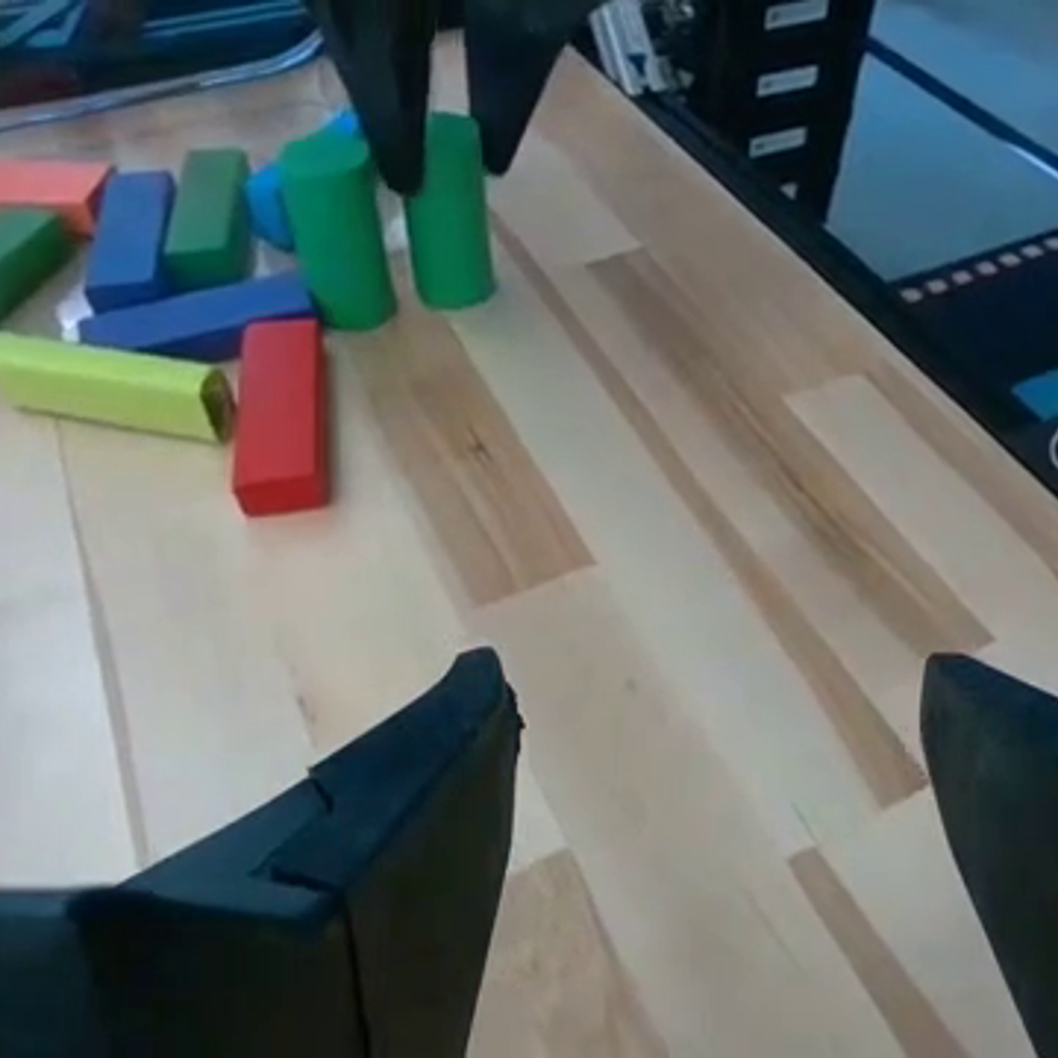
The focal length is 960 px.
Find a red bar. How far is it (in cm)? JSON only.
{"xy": [280, 451], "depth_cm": 28.1}
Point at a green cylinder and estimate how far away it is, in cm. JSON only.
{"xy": [451, 236], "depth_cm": 32.0}
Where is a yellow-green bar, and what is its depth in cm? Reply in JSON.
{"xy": [136, 392], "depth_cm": 28.8}
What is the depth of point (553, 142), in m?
0.43
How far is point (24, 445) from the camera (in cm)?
29.9
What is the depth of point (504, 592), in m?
0.27
